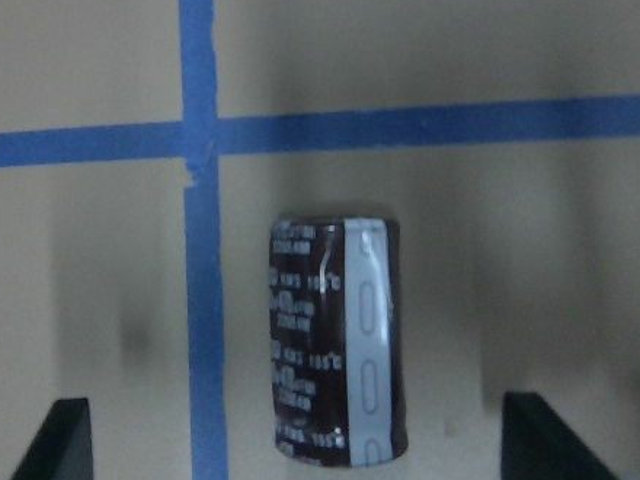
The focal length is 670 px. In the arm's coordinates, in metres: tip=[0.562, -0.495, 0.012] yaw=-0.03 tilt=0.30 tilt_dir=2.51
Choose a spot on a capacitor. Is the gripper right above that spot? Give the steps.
Capacitor: pixel (338, 341)
Spot straight below the gripper: (290, 411)
Error right in the picture ≈ 0.013 m
Error up in the picture ≈ 0.020 m
Picture right, in the arm's axes = (cos(yaw), sin(yaw)) = (cos(-0.03), sin(-0.03)) = (1.000, -0.030)
Picture up, in the arm's axes = (-sin(yaw), cos(yaw)) = (0.030, 1.000)
Move = error right × picture right + error up × picture up = 0.013 × (1.000, -0.030) + 0.020 × (0.030, 1.000) = (0.014, 0.020) m
New position = tip + move = (0.562, -0.495) + (0.014, 0.020) = (0.576, -0.475) m
Length of the move = √(0.014² + 0.020²) = 0.024 m
Lined up (within 0.02 m)? 0.024 ≥ 0.02, so no
